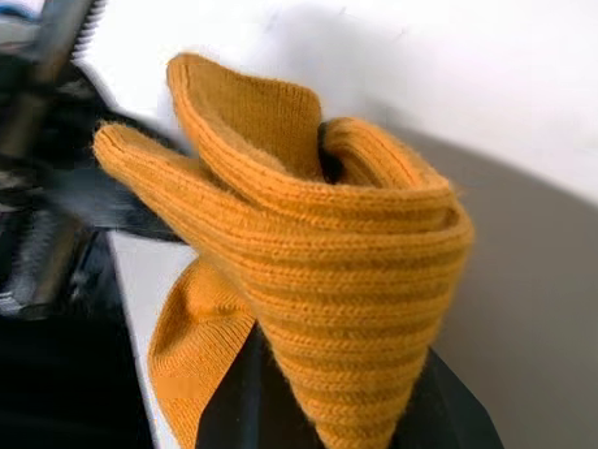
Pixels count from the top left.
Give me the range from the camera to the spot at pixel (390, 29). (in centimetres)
13.9 cm.
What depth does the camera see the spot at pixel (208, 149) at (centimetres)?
6.9 cm.
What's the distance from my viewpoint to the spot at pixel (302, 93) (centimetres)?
10.5 cm.
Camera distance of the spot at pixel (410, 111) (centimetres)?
12.5 cm.
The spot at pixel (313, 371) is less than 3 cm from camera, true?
Nope.
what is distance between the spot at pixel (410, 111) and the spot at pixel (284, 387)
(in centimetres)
8.2 cm.
